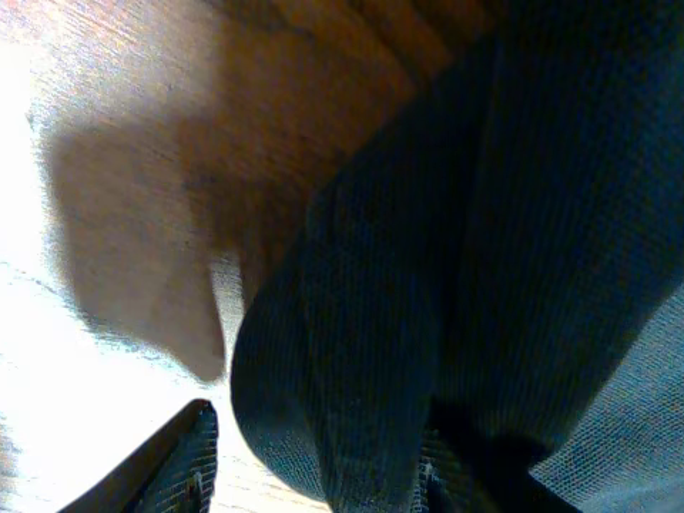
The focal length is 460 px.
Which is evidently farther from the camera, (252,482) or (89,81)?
(252,482)

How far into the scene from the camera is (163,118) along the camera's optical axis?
0.08 meters

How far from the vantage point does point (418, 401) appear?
0.08 metres

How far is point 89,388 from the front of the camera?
9.5 cm

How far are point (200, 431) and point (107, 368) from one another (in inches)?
1.01

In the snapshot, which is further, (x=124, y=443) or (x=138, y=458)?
(x=124, y=443)

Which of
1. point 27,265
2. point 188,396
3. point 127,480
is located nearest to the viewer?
point 127,480

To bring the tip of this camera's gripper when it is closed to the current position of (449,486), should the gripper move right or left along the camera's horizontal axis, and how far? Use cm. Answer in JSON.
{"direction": "right", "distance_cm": 2.3}

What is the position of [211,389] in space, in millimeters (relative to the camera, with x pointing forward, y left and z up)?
(105, 30, -31)

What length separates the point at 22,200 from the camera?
2.98 inches

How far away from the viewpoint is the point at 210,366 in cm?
10.2

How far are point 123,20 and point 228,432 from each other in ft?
0.30

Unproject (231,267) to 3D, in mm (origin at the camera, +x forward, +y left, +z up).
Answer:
(93, 23, -2)

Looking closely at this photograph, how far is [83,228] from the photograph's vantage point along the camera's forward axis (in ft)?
0.27

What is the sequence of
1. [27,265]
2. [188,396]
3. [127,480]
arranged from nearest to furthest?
[127,480] < [27,265] < [188,396]

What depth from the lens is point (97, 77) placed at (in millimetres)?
72

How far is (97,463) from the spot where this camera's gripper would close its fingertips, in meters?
0.05

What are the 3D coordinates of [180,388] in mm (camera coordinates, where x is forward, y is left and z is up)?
(102, 37, -30)

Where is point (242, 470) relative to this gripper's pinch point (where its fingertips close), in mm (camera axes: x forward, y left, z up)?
(25, 18, -23)

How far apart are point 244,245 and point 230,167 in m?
0.02

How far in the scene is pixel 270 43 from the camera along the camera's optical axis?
0.08m

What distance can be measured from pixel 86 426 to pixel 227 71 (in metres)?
0.08

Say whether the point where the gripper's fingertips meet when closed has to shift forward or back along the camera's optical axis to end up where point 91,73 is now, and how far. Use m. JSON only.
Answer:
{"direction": "back", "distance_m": 0.024}

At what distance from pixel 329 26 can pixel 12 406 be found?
9.9 centimetres

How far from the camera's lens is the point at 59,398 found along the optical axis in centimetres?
9.4

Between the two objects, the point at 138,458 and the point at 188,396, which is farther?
the point at 188,396
